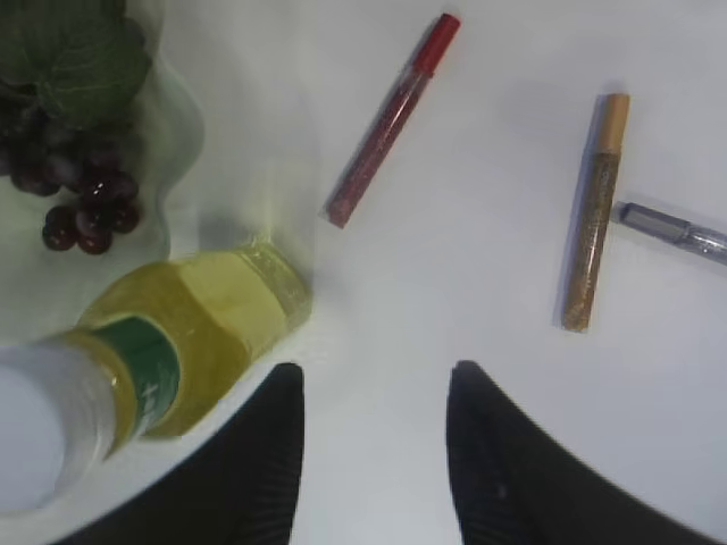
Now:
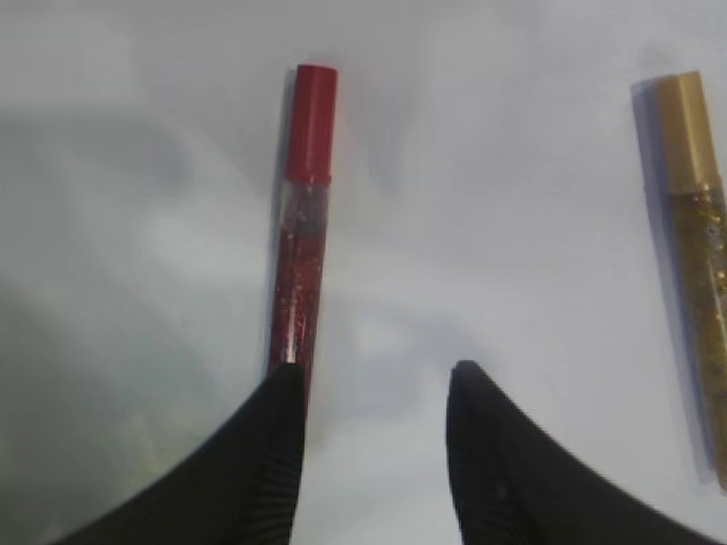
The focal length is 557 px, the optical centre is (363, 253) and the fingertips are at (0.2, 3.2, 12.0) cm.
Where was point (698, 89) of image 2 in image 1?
[627, 104]
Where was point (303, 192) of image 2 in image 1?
[418, 74]
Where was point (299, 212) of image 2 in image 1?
[410, 84]
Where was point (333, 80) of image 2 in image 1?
[457, 26]
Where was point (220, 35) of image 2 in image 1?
out of view
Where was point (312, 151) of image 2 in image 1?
[431, 57]
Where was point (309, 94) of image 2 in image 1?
[442, 29]
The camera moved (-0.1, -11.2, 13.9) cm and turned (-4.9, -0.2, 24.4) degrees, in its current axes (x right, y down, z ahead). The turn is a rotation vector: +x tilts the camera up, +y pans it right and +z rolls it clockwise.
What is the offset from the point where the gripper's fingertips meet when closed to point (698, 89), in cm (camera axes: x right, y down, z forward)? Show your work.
Same point in image 1: (627, 104)
Lens distortion: small
With the camera's turn undone = (627, 104) rotated by (4.9, 0.2, -24.4) degrees = (540, -48)
Shift in x = 540 - 698 = -158 px
Pixels from centre = 540 - 363 = 177 px
Depth = (focal length * move right - pixels from centre * move ahead) / shift = (557 * (-0.1) - 177 * 13.9) / (-158) = (-55.7 - 2460.3) / (-158) = -2516 / (-158) = 15.9 cm
Right of the camera: about 9.4 cm
Down from the camera: about -4.7 cm
From the fingertips = (right, down, depth) - fingertips = (9.4, -4.7, 15.9) - (0.2, 3.2, 12.0) = (9.2, -7.9, 3.9) cm
Between the fingers? no
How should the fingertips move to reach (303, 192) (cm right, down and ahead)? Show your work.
Same point in image 1: (418, 74)
Lens distortion: small
With the camera's turn undone = (418, 74) rotated by (4.9, 0.2, -24.4) degrees = (330, 14)
Shift in y = 14 - 192 = -178 px
Pixels from centre = 14 - 253 = -239 px
Depth = (focal length * move down - pixels from centre * move ahead) / shift = (557 * (-11.2) - (-239) * 13.9) / (-178) = (-6238.4 - (-3322.1)) / (-178) = -2916.3 / (-178) = 16.4 cm
Right of the camera = (x - centre x) * depth / focal length = (303 - 363) * 16.4 / 557 = -1.8 cm
Down from the camera = (y - centre y) * depth / focal length = (192 - 253) * 16.4 / 557 = -1.8 cm
From the fingertips = (right, down, depth) - fingertips = (-1.8, -1.8, 16.4) - (0.2, 3.2, 12.0) = (-2.0, -5.0, 4.4) cm
Between the fingers? no
